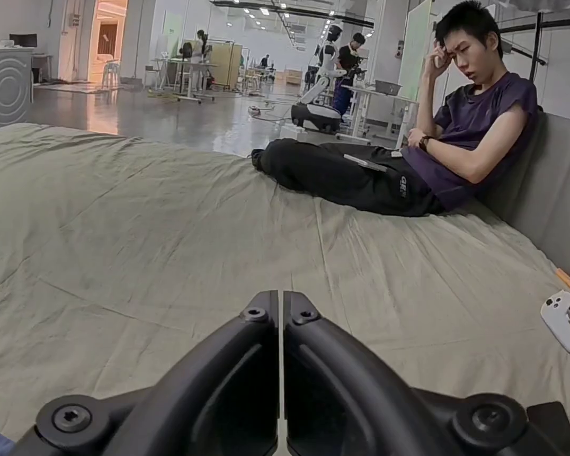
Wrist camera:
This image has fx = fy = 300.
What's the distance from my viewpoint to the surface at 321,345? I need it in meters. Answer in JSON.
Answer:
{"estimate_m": 0.07}
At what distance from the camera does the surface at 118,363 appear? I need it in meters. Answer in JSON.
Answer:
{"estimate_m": 0.28}
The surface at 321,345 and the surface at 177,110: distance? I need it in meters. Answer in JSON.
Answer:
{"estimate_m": 4.90}
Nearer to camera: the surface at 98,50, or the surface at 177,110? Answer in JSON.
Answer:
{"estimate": "surface at 177,110"}
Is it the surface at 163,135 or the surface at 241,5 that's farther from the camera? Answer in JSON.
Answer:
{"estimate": "surface at 241,5"}
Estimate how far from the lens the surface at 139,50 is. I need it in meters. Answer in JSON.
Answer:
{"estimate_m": 5.55}
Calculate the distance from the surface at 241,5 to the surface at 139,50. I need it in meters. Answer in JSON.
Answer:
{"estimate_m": 2.68}
